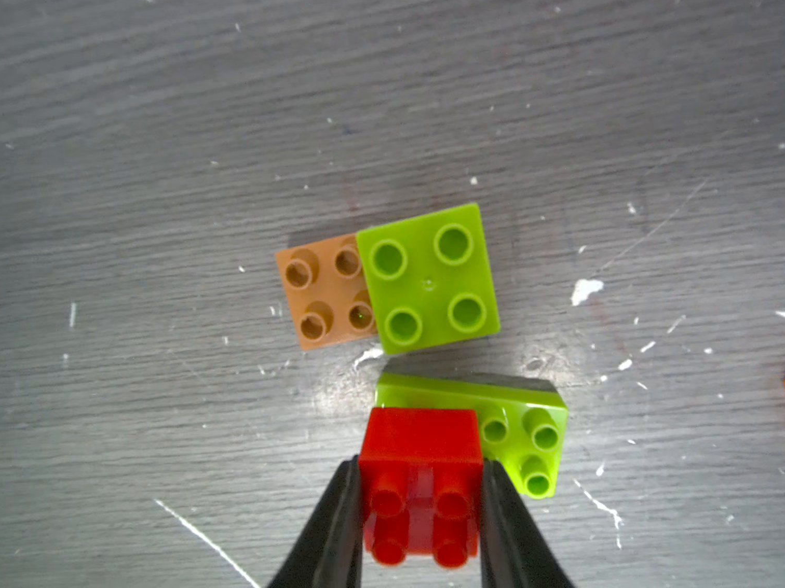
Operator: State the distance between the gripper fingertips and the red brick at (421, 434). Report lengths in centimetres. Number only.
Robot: 1.2
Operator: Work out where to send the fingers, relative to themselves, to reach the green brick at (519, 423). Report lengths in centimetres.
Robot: right by 2.6, then up by 0.0, then forward by 1.7
